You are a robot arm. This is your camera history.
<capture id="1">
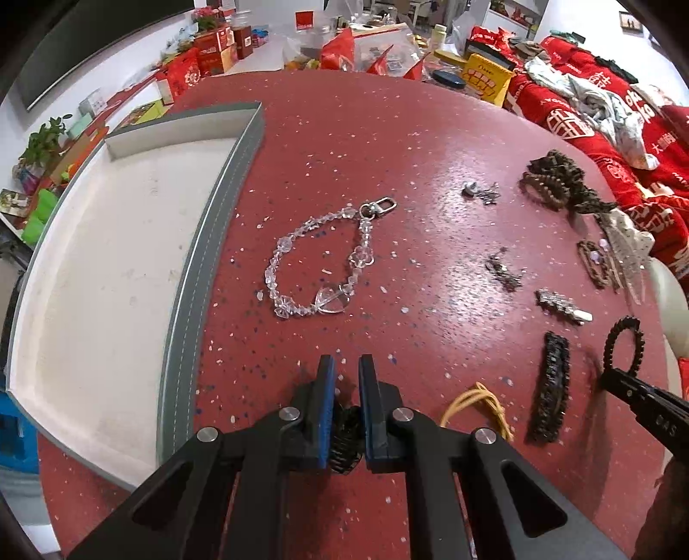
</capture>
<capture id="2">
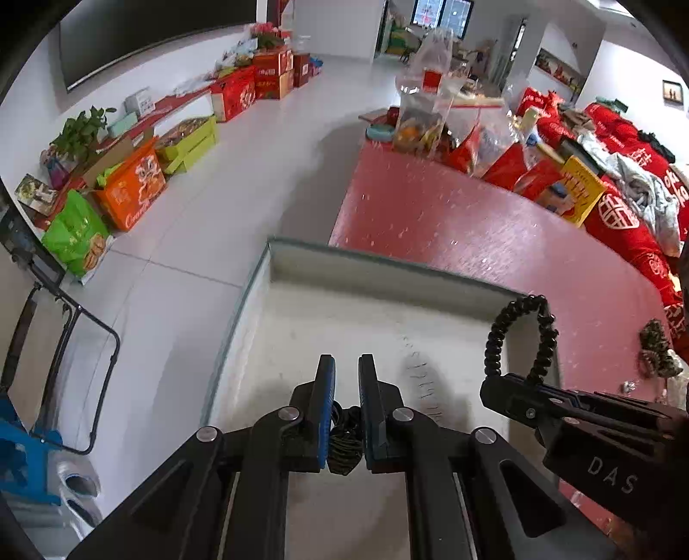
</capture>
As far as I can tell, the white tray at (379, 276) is 0.169 m from the camera.
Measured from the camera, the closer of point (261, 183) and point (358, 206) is point (358, 206).
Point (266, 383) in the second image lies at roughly 0.144 m from the camera.
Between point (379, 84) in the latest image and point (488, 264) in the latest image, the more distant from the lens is point (379, 84) in the latest image.
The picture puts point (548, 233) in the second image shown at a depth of 0.268 m.
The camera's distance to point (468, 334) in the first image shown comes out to 0.151 m.
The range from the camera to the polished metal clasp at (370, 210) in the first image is 0.178 m.
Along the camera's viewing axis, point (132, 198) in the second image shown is 0.821 m out.
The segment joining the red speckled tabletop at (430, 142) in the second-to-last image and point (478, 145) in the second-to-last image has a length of 0.067 m.
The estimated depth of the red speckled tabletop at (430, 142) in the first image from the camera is 0.229 m.
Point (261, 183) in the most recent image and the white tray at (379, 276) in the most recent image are 1.104 m apart.
